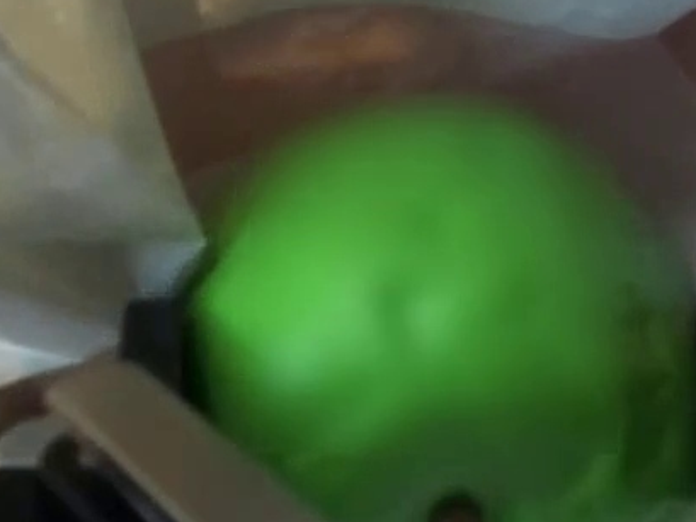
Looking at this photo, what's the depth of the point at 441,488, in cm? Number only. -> 14.0
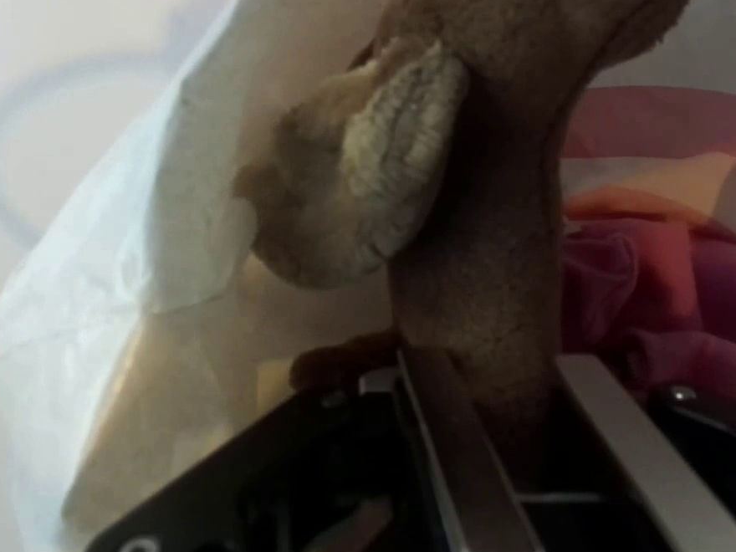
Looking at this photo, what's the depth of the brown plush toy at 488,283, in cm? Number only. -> 12.2
